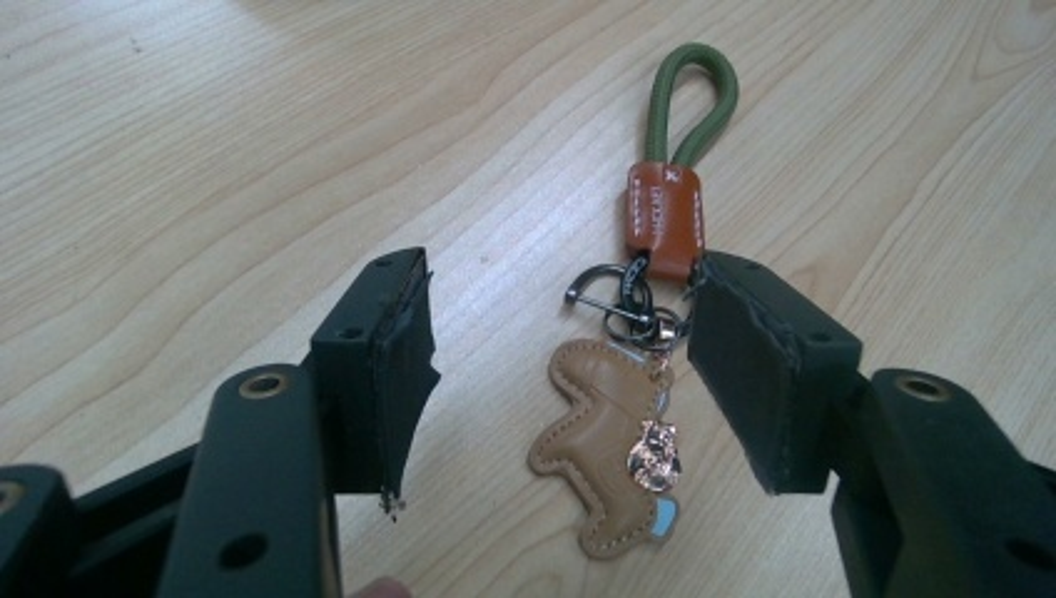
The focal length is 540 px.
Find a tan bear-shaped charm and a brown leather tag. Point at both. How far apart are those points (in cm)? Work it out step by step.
Tan bear-shaped charm: pixel (606, 379), depth ≈ 15.2 cm
Brown leather tag: pixel (666, 210), depth ≈ 17.0 cm
Difference in the image plane ≈ 5.5 cm
Depth difference = 17.0 - 15.2 = 1.8 cm
Total distance = sqrt(difference in the image plane^2 + depth difference^2) = sqrt(5.5^2 + 1.8^2) = 5.8 cm
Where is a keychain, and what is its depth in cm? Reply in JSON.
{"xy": [606, 447], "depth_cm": 14.4}
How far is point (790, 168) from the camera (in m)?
0.20
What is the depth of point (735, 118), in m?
0.21
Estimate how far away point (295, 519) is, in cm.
5.3
